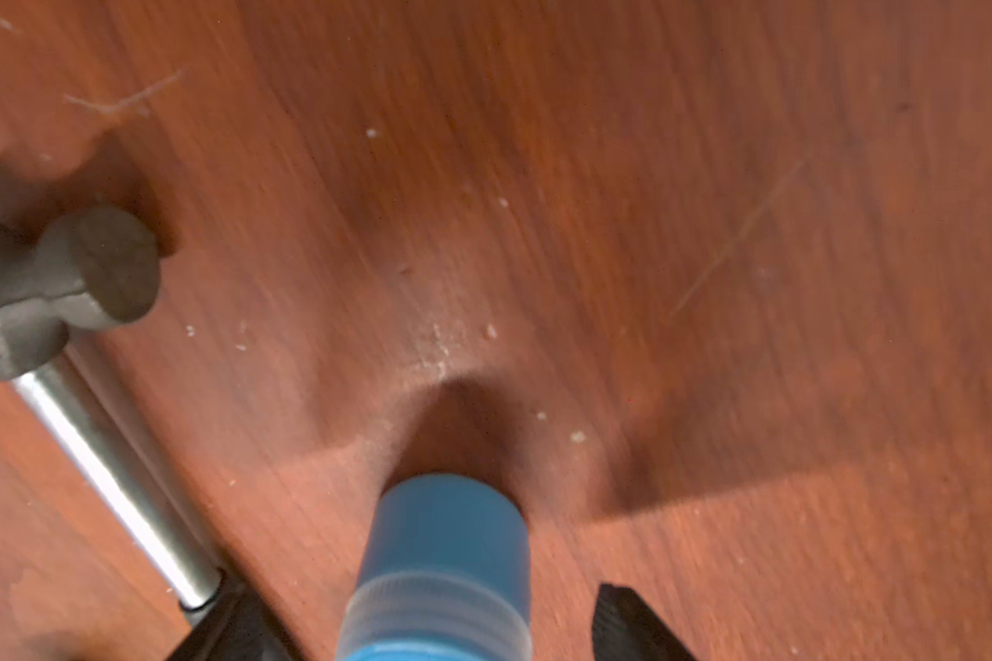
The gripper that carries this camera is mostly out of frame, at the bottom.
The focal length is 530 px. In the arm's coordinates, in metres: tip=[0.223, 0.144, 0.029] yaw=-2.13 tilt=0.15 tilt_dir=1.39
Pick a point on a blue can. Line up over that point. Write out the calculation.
Blue can: at (441, 595)
Spot straight below the gripper: (433, 623)
Gap right in the picture ≈ 0.002 m
Gap up in the picture ≈ 0.016 m
Picture right, in the arm's axes = (cos(yaw), sin(yaw)) = (cos(-2.13), sin(-2.13)) = (-0.531, -0.848)
Picture up, in the arm's axes = (-sin(yaw), cos(yaw)) = (0.848, -0.531)
Move = gap right · picture right + gap up · picture up = 0.002 · (-0.531, -0.848) + 0.016 · (0.848, -0.531) = (0.013, -0.010) m
Target = tip + move = (0.223, 0.144) + (0.013, -0.010) = (0.236, 0.134) m
Distance to move = √(0.013² + (-0.010)²) = 0.016 m
Lined up before moving (within 0.02 m)? 0.016 < 0.02, so yes
